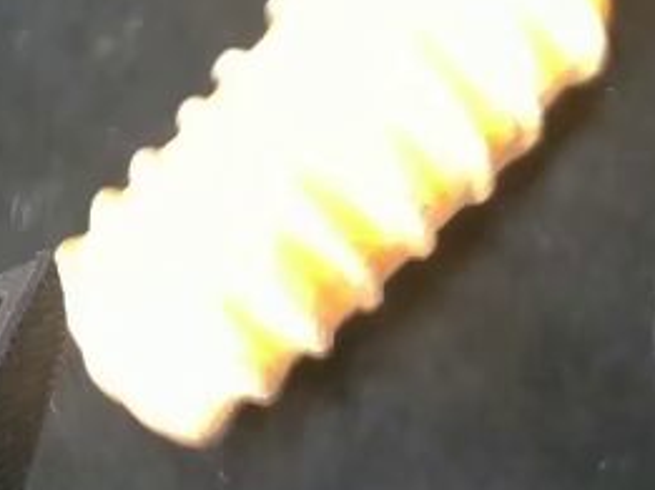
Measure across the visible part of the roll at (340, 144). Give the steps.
Real span ≈ 6.3 cm
Edges: (239, 48), (435, 236)
Span in the image = √((435 - 239)² + (236 - 48)²) = 272 px
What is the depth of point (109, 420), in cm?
20.4
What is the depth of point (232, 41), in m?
0.207
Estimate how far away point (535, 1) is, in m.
0.168
